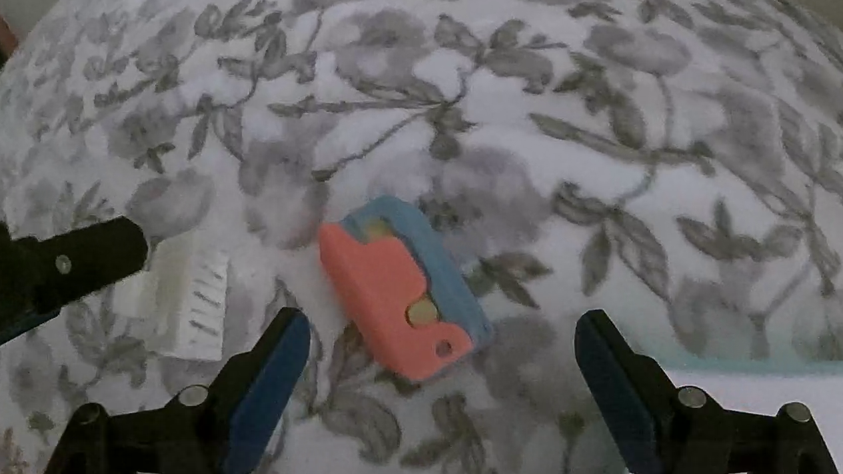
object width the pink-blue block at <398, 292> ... 5 centimeters.
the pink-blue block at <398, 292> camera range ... 15 centimeters.
